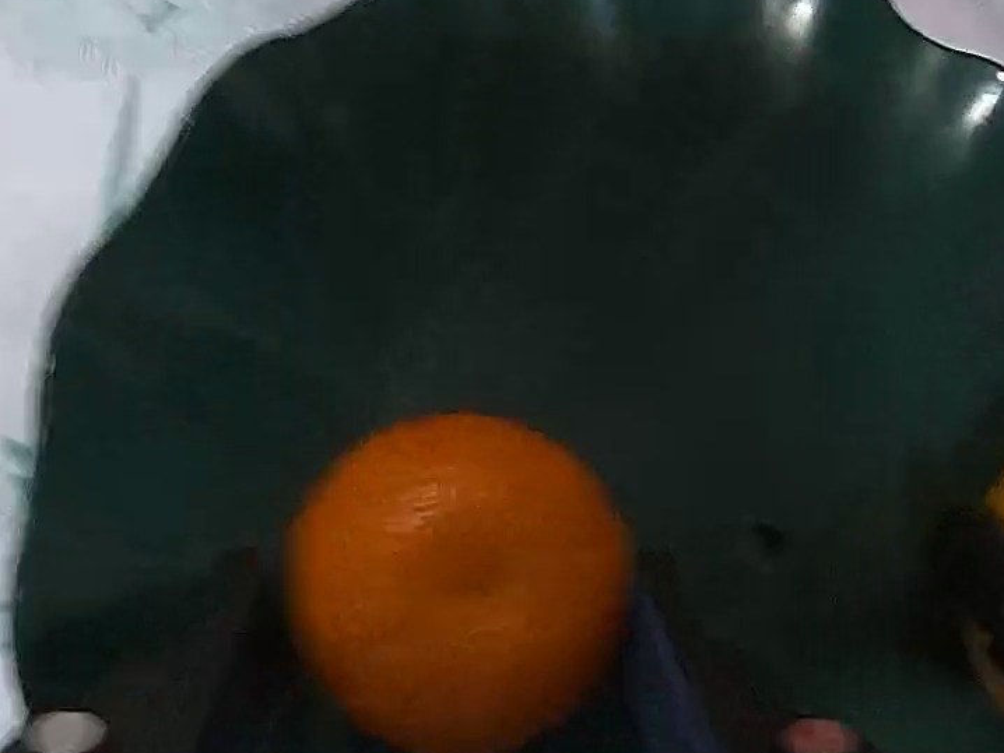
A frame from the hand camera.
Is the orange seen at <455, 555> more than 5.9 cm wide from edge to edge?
no
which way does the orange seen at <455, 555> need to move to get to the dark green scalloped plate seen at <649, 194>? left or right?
right
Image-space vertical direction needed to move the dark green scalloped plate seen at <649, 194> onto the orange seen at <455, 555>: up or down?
down
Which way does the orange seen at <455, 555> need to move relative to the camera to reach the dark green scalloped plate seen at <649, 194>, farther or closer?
farther
